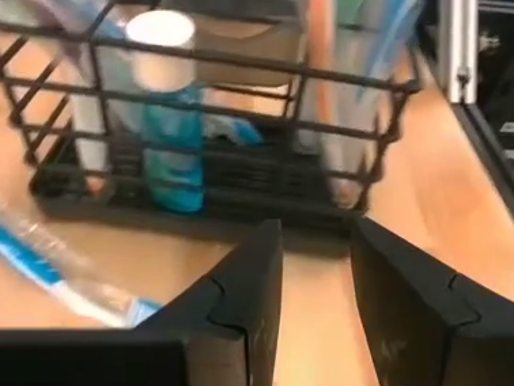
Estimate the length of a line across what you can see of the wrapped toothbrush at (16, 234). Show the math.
True span ≈ 2.2 cm
Endpoints: (1, 258), (28, 218)
Span in the image = sqrt((28 - 1)^2 + (258 - 218)^2) = 48 px
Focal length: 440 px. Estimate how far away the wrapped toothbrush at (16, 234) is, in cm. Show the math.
Distance from the camera = focal length * true span / span in the image = 440 * 2.2 / 48 = 20.2 cm
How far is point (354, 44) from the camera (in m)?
0.153
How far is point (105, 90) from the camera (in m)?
0.158
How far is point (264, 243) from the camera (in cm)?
8.8
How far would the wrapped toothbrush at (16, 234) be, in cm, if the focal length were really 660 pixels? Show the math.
Distance from the camera = focal length * true span / span in the image = 660 * 2.2 / 48 = 30.3 cm
